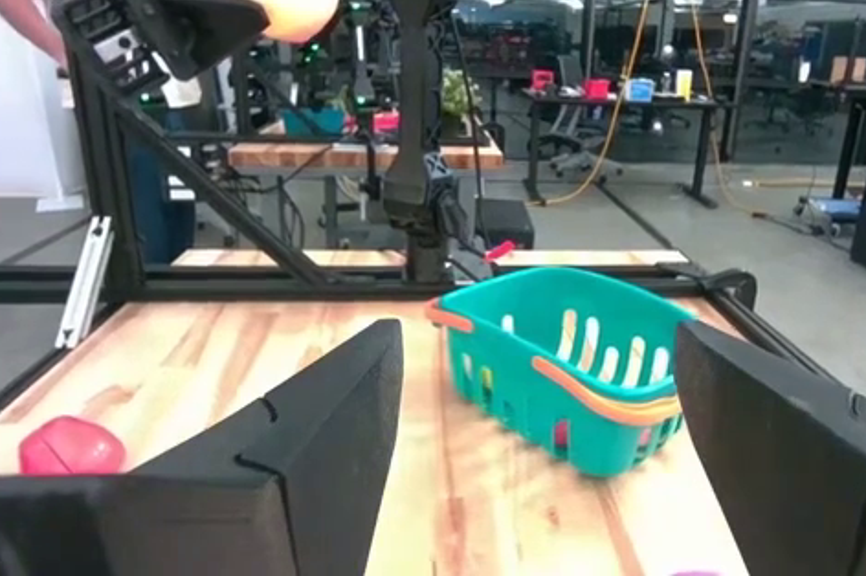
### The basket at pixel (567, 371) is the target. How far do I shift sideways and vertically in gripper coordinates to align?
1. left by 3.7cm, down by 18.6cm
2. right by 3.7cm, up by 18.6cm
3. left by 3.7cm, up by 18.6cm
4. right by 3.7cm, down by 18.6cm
4. right by 3.7cm, down by 18.6cm

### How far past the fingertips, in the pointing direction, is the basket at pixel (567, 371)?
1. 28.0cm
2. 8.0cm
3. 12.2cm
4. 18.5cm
1. 28.0cm

